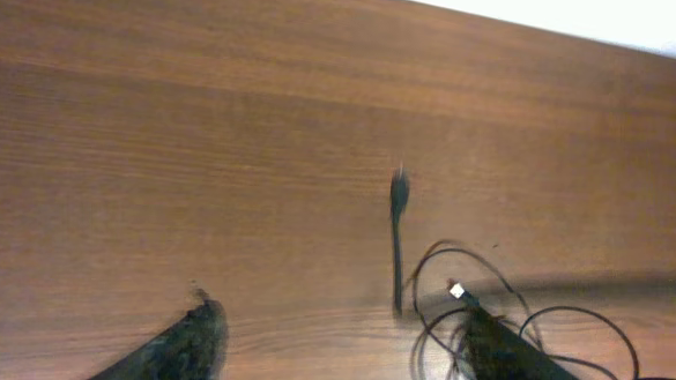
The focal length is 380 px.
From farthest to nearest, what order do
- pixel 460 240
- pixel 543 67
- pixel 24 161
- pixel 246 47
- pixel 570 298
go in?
pixel 543 67 → pixel 570 298 → pixel 460 240 → pixel 246 47 → pixel 24 161

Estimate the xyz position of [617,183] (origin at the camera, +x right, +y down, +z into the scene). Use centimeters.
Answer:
(40.8, -1.0, 52.8)

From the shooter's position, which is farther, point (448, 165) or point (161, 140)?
point (448, 165)

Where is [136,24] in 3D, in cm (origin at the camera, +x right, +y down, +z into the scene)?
(-20.7, -17.0, 39.1)

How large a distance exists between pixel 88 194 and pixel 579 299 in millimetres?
592

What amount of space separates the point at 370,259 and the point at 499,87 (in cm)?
29.2

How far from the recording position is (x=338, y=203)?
1.381 ft

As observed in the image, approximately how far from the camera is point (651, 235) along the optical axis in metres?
0.533

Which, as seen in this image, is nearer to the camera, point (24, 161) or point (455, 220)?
point (24, 161)

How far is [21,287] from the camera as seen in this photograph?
1.115 feet

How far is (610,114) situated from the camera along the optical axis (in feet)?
1.774

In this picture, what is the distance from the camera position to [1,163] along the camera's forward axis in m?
0.347

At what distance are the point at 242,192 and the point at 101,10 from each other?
9.07 inches

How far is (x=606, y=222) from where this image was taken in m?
0.515

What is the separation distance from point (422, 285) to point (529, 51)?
0.362m

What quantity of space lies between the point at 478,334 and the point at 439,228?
370 millimetres

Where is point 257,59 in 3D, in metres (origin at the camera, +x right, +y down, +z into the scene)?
(-0.089, -0.144, 0.418)

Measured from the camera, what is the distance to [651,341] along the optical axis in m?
0.510

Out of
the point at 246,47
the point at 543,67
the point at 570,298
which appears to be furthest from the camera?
the point at 543,67

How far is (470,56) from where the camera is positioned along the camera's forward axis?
0.490 m

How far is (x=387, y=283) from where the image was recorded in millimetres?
424

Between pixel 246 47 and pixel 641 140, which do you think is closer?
pixel 246 47

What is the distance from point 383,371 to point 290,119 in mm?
297
